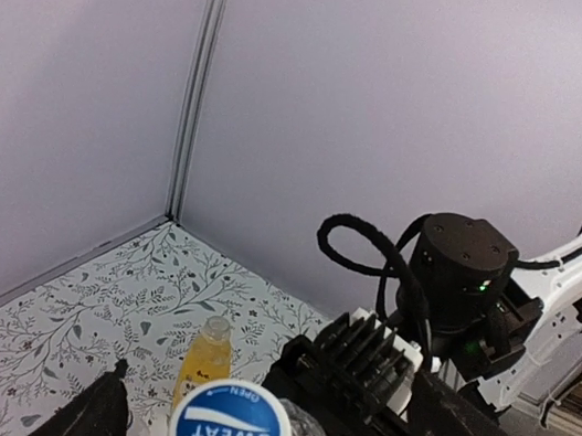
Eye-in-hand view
[request] Which way should the gripper move sideways to line up with the yellow-liquid bottle, left or right?
[reply] left
[request] In this wrist-camera image, is the yellow-liquid bottle closer to the camera than the cap at <230, 427> or farther from it?
[reply] farther
